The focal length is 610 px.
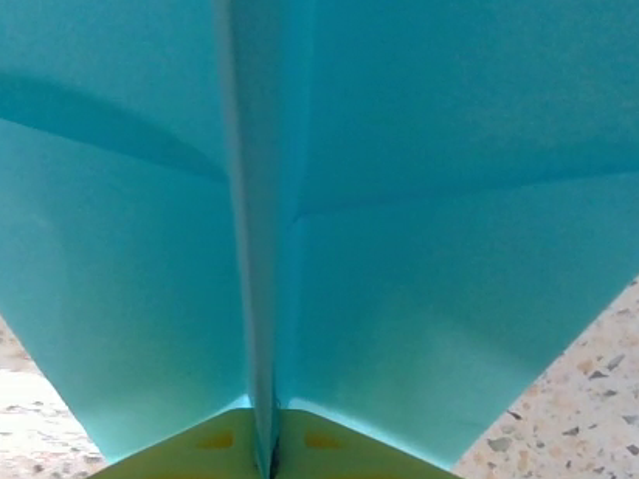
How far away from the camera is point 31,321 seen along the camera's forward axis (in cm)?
10.9

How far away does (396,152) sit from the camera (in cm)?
9.9

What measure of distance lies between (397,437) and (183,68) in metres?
0.076

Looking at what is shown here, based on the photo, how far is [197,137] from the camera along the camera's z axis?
9.5 centimetres

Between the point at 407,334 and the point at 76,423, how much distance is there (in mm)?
69

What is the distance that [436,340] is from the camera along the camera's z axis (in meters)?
0.109

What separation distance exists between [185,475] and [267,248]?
39mm

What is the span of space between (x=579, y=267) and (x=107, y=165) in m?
0.083

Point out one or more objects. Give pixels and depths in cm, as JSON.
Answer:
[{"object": "paper plane", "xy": [462, 72], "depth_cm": 9.8}]

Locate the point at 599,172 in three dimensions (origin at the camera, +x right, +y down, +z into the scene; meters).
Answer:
(0.046, -0.011, 0.104)

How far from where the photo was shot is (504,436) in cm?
12.8

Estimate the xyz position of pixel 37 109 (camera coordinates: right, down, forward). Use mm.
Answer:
(-46, -21, 94)

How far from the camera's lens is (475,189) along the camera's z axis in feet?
0.331

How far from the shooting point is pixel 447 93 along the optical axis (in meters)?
0.098

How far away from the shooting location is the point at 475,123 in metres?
0.100
